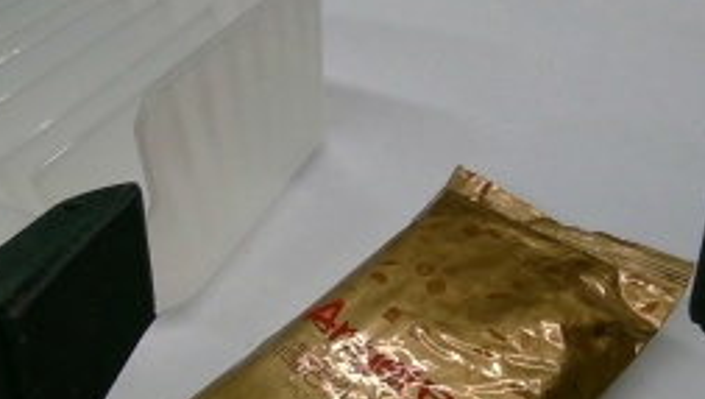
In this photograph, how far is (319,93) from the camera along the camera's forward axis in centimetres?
27.3

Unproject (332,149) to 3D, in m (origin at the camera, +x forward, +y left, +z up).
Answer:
(0.293, 0.009, 0.024)

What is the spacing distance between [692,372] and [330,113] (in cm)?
19.9

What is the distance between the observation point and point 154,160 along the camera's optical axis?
177 millimetres

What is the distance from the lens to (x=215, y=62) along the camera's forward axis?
0.192 m

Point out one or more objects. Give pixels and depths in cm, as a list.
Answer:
- gold packet (405, 386): 17.0 cm

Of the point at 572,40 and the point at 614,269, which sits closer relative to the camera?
the point at 614,269

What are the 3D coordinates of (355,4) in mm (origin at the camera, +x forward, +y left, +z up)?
(408, -2, 133)

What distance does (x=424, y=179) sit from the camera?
0.271 metres

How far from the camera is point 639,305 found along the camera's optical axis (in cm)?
18.4

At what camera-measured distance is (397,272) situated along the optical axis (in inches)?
7.86

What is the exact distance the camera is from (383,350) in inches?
7.02

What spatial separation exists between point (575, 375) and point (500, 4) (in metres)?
0.286

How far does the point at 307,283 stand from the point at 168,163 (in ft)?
0.248

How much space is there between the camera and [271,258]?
0.802 ft

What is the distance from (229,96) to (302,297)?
78 mm

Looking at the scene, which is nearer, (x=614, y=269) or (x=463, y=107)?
(x=614, y=269)

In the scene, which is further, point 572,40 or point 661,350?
point 572,40
